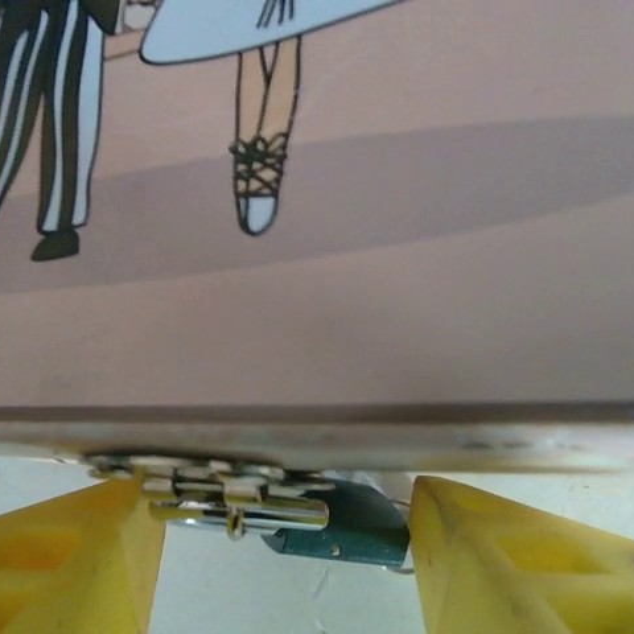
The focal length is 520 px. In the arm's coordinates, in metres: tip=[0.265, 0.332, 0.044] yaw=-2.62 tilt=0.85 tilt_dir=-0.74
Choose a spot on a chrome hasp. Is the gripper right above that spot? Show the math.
Chrome hasp: pixel (235, 502)
Where the gripper would land: (287, 502)
Gap right in the picture ≈ -0.003 m
Gap up in the picture ≈ -0.001 m
Picture right, in the arm's axes = (cos(yaw), sin(yaw)) = (cos(-2.62), sin(-2.62)) = (-0.867, -0.498)
Picture up, in the arm's axes = (-sin(yaw), cos(yaw)) = (0.498, -0.867)
Move = gap right × picture right + gap up × picture up = -0.003 × (-0.867, -0.498) + (-0.001) × (0.498, -0.867) = (0.002, 0.002) m
Goal = tip + move = (0.265, 0.332) + (0.002, 0.002) = (0.267, 0.334) m
Distance to move = √(0.002² + 0.002²) = 0.003 m
Lined up (within 0.02 m)? 0.003 < 0.02, so yes
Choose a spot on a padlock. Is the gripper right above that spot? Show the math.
Padlock: pixel (352, 532)
Where the gripper would land: (287, 502)
Gap right in the picture ≈ 0.010 m
Gap up in the picture ≈ -0.006 m
Picture right, in the arm's axes = (cos(yaw), sin(yaw)) = (cos(-2.62), sin(-2.62)) = (-0.867, -0.498)
Picture up, in the arm's axes = (-sin(yaw), cos(yaw)) = (0.498, -0.867)
Move = gap right × picture right + gap up × picture up = 0.010 × (-0.867, -0.498) + (-0.006) × (0.498, -0.867) = (-0.012, 0.000) m
Goal = tip + move = (0.265, 0.332) + (-0.012, 0.000) = (0.253, 0.332) m
Distance to move = √((-0.012)² + 0.000²) = 0.012 m
Lined up (within 0.02 m)? 0.012 < 0.02, so yes
